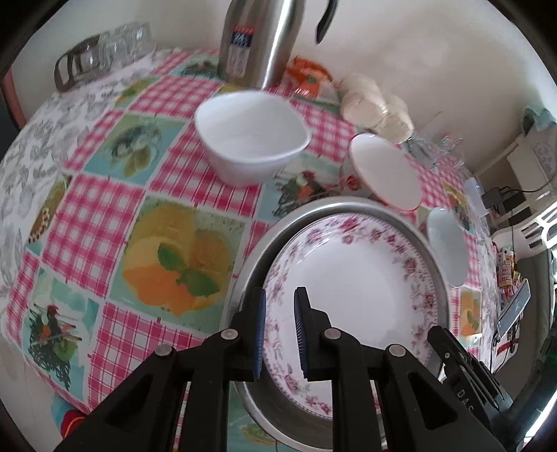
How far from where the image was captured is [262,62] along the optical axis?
26.0 cm

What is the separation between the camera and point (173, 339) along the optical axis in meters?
0.159

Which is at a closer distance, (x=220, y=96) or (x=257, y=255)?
(x=257, y=255)

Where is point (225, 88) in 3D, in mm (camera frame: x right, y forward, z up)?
(-89, 288, 254)

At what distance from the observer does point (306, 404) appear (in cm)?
11.8

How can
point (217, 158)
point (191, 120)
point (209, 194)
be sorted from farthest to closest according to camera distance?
1. point (191, 120)
2. point (209, 194)
3. point (217, 158)

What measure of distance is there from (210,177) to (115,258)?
0.135 m

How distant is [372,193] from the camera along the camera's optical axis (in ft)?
0.639

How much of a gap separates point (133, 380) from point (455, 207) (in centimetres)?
55.1

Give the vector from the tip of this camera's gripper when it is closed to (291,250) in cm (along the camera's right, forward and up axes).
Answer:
(1.1, 3.3, 2.6)

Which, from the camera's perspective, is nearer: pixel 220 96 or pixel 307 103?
pixel 220 96

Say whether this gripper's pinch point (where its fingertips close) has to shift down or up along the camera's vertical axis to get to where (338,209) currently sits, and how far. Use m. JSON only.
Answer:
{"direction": "up", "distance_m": 0.061}

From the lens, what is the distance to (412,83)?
14.06 inches

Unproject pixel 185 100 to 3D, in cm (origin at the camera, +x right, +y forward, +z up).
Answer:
(-14.3, 25.7, 21.5)

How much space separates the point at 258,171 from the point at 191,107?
0.599 ft

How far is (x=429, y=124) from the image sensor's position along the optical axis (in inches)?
12.16

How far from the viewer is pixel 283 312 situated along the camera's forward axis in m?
0.159

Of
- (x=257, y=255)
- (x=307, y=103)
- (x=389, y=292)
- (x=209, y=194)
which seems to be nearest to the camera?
(x=257, y=255)

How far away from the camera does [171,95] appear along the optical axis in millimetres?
255

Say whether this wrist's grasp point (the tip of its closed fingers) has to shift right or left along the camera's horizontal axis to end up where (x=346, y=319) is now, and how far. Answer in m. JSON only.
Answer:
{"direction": "right", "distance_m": 0.063}

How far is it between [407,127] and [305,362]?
0.402m

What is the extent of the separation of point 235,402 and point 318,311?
0.136m

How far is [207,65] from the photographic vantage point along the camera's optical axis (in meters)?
0.309

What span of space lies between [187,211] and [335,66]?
0.496 metres

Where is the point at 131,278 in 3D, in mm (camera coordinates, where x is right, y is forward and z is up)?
(-138, 166, -37)

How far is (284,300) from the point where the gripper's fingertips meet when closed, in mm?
35

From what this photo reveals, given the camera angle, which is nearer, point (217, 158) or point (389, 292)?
point (217, 158)
